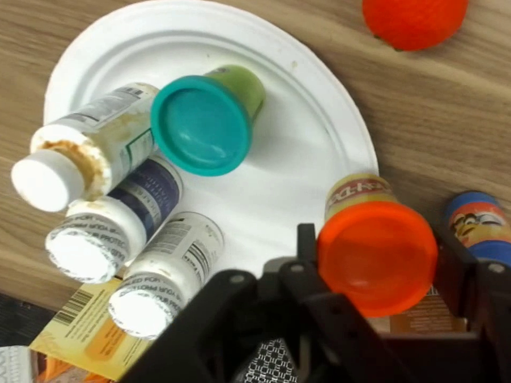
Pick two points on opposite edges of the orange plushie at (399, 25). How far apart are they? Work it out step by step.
Actual size: about 4.0 cm
Endpoints: (367, 25), (460, 25)
Size in pixels = 460 - 367 = 93 px
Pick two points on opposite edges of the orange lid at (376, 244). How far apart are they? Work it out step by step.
Actual size: about 4.9 cm
Endpoints: (373, 202), (382, 316)
Size in pixels = sqrt((382 - 373)^2 + (316 - 202)^2) = 114 px
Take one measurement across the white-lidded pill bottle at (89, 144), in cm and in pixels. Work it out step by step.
Actual size: about 4.1 cm
Endpoints: (73, 112), (112, 188)
Size in pixels = sqrt((112 - 73)^2 + (188 - 112)^2) = 85 px
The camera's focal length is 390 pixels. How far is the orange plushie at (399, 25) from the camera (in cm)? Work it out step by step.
Distance = focal length * actual size / size in pixels = 390 * 4.0 / 93 = 16.8 cm
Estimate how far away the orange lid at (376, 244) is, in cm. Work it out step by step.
Distance = focal length * actual size / size in pixels = 390 * 4.9 / 114 = 16.8 cm
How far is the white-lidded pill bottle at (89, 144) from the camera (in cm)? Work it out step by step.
Distance = focal length * actual size / size in pixels = 390 * 4.1 / 85 = 18.8 cm
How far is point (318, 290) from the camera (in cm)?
11.2
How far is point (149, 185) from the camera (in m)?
0.243
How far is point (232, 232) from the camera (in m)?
0.293
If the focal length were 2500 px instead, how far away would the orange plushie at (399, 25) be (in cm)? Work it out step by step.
Distance = focal length * actual size / size in pixels = 2500 * 4.0 / 93 = 107.5 cm
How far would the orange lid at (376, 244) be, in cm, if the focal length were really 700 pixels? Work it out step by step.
Distance = focal length * actual size / size in pixels = 700 * 4.9 / 114 = 30.1 cm
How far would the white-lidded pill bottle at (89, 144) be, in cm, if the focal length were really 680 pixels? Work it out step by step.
Distance = focal length * actual size / size in pixels = 680 * 4.1 / 85 = 32.8 cm
